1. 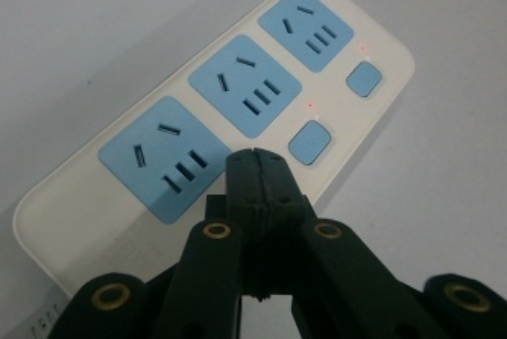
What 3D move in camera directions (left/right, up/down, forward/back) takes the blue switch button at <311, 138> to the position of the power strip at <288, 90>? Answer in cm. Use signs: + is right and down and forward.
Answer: [-0.9, -1.9, 0.4]
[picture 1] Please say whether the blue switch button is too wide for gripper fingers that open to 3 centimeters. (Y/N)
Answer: N
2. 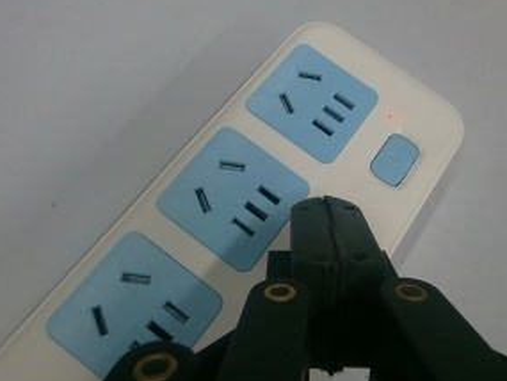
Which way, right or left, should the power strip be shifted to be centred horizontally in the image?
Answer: left
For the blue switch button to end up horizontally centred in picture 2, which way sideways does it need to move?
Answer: left
